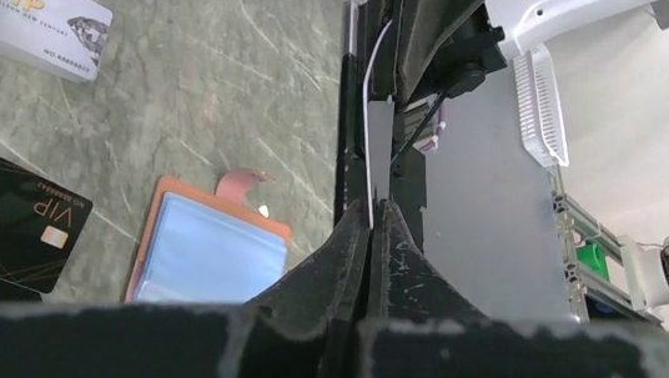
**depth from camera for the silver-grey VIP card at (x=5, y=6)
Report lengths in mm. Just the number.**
305

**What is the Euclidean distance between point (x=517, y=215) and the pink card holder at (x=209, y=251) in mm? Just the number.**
525

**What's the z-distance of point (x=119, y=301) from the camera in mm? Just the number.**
320

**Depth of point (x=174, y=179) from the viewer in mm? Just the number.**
363

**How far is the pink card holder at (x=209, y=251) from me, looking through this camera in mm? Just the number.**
357

